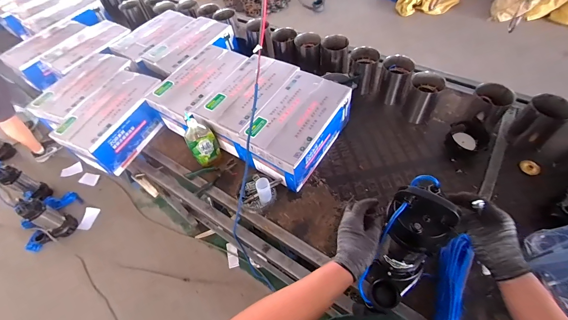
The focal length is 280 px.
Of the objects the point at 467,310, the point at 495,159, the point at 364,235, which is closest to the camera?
the point at 364,235

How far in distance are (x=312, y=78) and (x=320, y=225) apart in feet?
1.794

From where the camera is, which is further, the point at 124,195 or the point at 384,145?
the point at 124,195

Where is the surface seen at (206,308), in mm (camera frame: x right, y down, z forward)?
(-431, 825, 1539)

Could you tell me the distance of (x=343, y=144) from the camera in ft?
3.689

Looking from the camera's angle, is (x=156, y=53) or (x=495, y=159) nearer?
(x=495, y=159)

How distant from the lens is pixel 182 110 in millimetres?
1050

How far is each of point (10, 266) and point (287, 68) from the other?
2.130 meters

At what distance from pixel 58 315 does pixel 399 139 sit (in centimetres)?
208.3

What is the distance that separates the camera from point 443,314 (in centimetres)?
69.7

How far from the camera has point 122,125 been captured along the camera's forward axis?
106.2cm

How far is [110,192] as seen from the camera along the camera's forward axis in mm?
2027

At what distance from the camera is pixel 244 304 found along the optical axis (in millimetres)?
1551

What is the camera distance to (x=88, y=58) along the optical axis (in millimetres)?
1316

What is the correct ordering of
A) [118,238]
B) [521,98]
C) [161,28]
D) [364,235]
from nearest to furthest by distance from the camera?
[364,235] < [521,98] < [161,28] < [118,238]

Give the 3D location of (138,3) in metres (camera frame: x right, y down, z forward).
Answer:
(-0.906, -0.972, 1.713)

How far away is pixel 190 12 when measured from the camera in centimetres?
157.7

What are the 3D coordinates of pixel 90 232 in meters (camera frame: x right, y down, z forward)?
(-1.317, 0.495, 1.877)

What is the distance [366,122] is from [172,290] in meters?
1.421

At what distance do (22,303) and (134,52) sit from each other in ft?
5.409

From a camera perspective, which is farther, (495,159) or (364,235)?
(495,159)

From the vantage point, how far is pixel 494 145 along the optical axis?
3.215 ft

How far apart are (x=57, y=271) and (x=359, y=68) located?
214.0cm
